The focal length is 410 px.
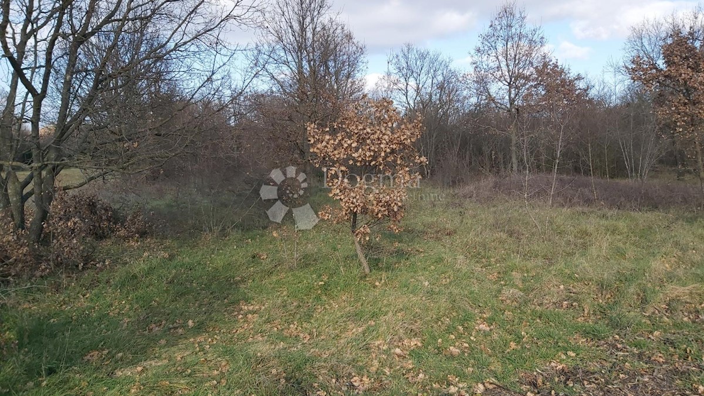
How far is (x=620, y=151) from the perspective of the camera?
859 inches

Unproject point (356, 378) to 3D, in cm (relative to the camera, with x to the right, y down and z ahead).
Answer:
(4, 160, 364)

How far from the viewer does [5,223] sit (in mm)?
6547

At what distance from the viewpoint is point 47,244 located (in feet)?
22.8

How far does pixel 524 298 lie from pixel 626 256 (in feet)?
9.31

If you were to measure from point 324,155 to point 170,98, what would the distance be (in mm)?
4102

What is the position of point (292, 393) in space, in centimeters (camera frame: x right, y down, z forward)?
(-48, 159, 333)

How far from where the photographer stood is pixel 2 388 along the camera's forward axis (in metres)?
3.29

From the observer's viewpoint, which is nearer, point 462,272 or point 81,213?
point 462,272

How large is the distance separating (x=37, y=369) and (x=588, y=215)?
37.5 feet

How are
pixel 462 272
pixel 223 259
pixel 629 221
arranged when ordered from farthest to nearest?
pixel 629 221 > pixel 223 259 > pixel 462 272

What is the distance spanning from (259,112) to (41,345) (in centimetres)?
861

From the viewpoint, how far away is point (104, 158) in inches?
265

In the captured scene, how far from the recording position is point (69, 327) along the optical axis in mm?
4605

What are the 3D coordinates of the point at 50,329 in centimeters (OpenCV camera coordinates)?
(-332, 145, 452)

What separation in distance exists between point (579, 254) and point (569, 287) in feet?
5.46

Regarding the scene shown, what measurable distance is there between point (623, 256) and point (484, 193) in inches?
315

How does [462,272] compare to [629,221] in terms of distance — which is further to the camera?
[629,221]

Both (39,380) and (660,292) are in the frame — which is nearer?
(39,380)

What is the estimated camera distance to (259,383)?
344cm

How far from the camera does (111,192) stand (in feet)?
31.0

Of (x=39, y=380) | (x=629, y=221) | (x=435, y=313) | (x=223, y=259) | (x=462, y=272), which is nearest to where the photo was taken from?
(x=39, y=380)

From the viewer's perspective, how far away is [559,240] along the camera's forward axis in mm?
7840
